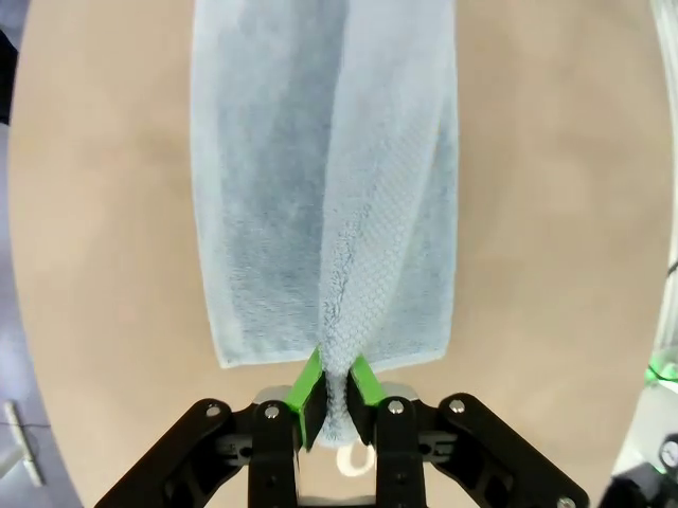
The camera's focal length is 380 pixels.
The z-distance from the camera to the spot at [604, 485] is 32 cm.
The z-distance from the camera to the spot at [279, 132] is 24 cm.
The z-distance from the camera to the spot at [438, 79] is 17 cm.
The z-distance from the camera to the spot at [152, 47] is 22 cm.
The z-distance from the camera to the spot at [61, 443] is 28 cm.
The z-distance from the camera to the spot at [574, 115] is 24 cm.
